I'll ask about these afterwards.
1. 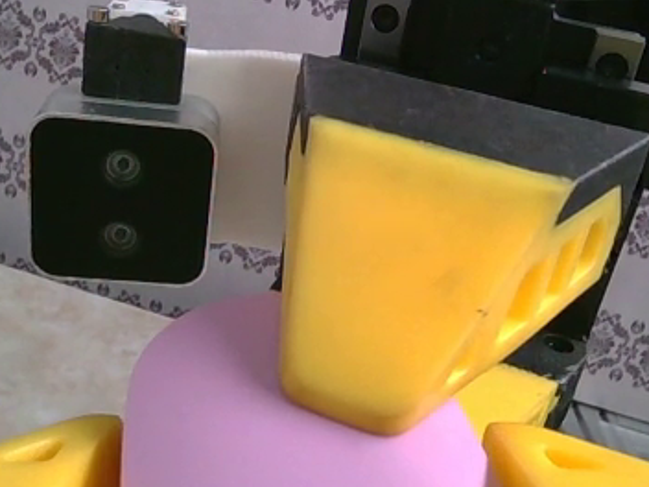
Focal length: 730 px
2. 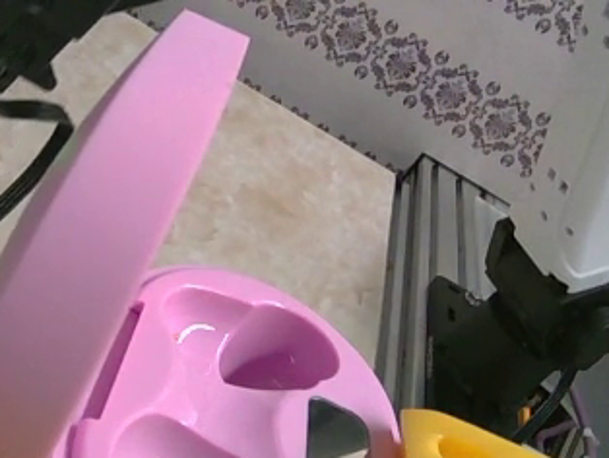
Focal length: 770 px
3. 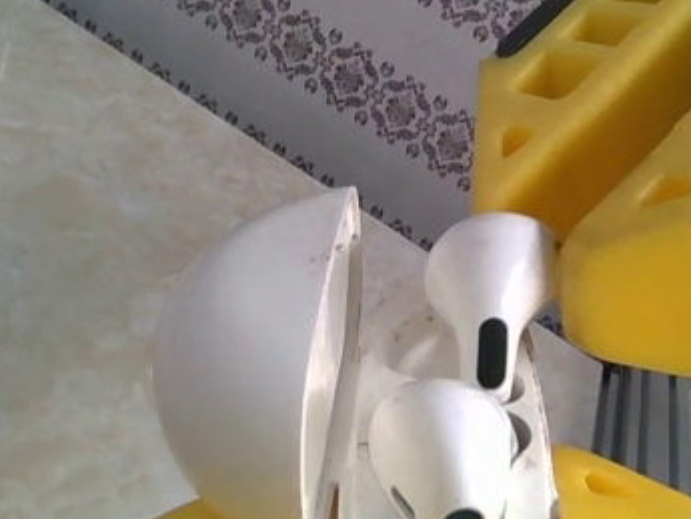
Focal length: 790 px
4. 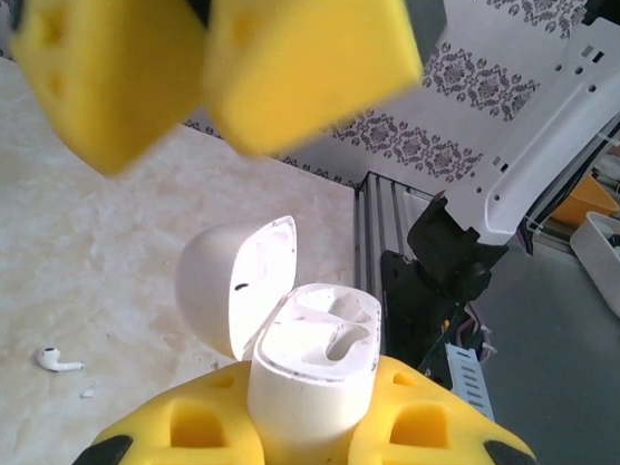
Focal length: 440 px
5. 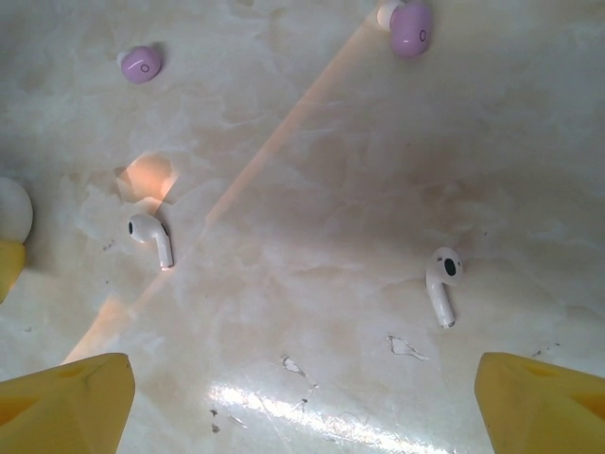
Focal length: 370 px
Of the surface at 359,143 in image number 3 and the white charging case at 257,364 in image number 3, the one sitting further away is the surface at 359,143 in image number 3.
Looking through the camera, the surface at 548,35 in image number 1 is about 13 cm away.
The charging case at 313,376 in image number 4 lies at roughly 6 cm from the camera.
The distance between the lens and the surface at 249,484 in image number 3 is 7 cm.
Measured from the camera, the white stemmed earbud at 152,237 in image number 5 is 20 cm away.
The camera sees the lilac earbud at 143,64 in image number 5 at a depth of 20 cm.
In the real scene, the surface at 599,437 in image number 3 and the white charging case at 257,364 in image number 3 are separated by 59 cm, point to point.
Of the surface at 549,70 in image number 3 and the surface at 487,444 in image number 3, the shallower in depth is the surface at 487,444 in image number 3.
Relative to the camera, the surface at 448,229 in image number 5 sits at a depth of 16 cm.
